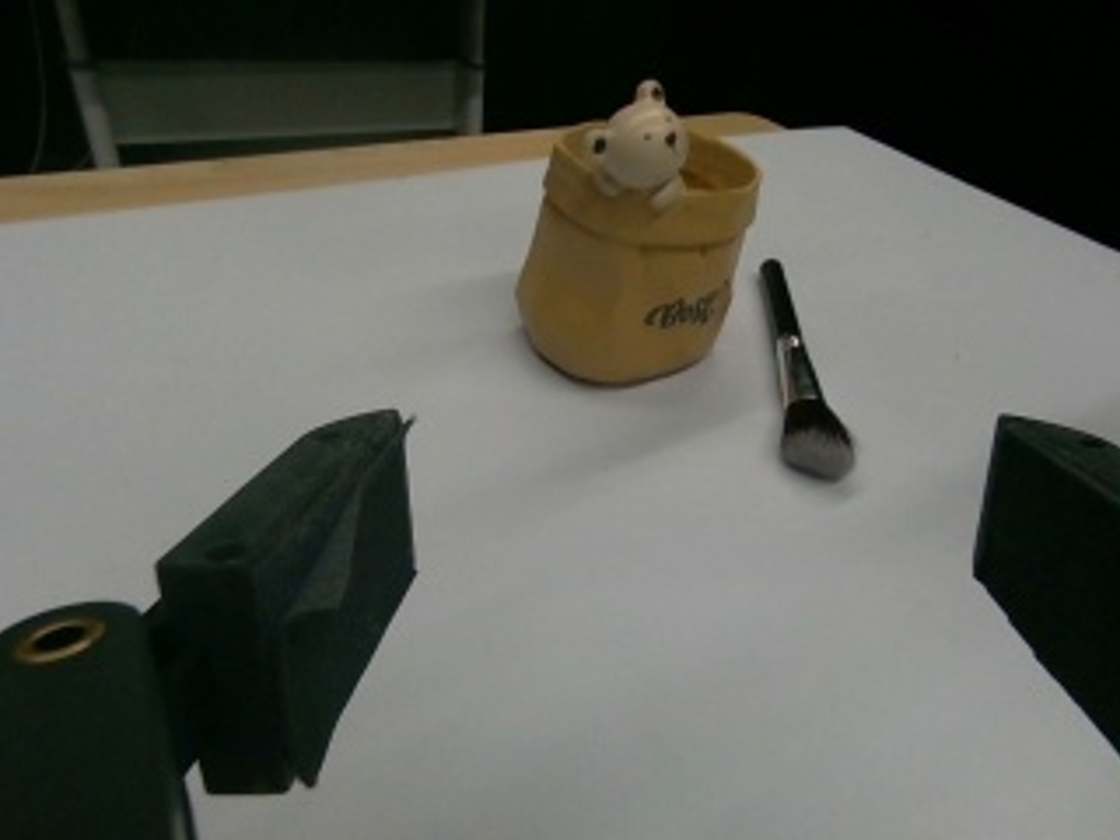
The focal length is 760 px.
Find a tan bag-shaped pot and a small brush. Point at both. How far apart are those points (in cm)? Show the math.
Tan bag-shaped pot: pixel (631, 264), depth ~ 25.7 cm
Small brush: pixel (817, 435), depth ~ 26.2 cm
Gap in the image plane ~ 8.6 cm
Depth gap = 26.2 - 25.7 = 0.5 cm
Distance = sqrt(gap in the image plane**2 + depth gap**2) = sqrt(8.6**2 + 0.5**2) = 8.6 cm
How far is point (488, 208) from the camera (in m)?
0.402
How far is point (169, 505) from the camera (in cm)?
21.3
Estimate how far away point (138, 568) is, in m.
0.195
